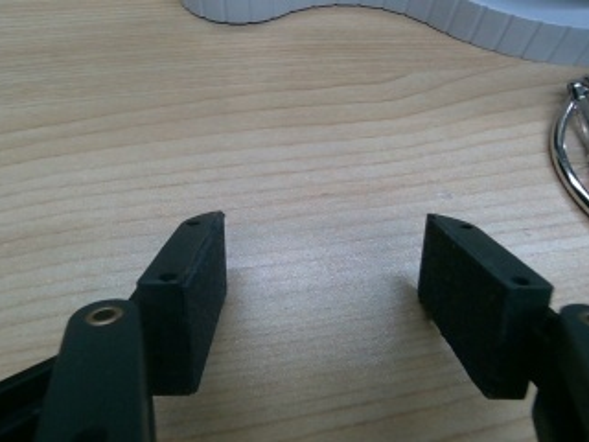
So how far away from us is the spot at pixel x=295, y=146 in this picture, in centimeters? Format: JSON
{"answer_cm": 13.5}
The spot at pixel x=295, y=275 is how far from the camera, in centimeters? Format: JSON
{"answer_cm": 11.2}
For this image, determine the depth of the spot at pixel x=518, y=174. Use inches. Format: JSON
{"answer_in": 5.2}
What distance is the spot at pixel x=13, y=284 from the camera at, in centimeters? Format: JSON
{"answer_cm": 10.8}
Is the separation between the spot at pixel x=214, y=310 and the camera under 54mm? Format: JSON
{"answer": false}
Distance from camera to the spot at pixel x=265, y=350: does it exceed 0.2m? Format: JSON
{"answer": false}
